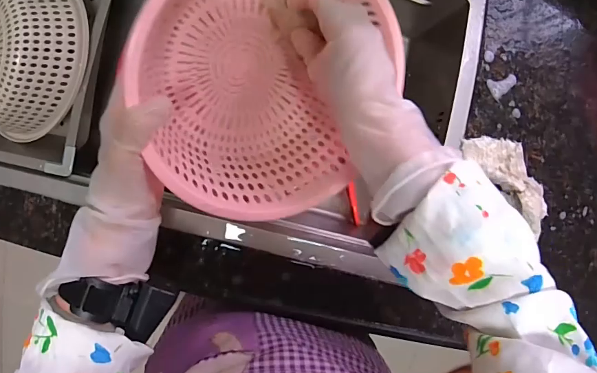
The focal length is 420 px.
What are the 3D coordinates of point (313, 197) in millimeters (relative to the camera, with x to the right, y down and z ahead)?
(14, 10, 391)

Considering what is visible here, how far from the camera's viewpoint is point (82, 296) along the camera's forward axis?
294 millimetres

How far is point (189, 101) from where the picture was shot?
38.9cm

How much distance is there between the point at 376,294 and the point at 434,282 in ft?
0.642

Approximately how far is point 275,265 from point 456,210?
0.250 metres

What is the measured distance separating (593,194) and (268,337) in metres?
0.504

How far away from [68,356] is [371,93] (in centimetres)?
31.1

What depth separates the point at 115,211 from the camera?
301 millimetres

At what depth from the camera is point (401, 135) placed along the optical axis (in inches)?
12.25

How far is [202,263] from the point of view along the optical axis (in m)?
0.472

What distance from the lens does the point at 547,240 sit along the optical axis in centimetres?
50.8

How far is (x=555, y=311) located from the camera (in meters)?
0.257

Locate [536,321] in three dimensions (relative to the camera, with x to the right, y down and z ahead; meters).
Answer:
(0.176, 0.091, 0.260)

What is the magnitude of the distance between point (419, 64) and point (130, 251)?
53.4cm

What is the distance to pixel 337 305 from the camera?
49.6 cm

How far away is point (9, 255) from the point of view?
1.311 metres

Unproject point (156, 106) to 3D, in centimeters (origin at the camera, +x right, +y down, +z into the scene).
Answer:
(-9.9, -5.8, 28.4)
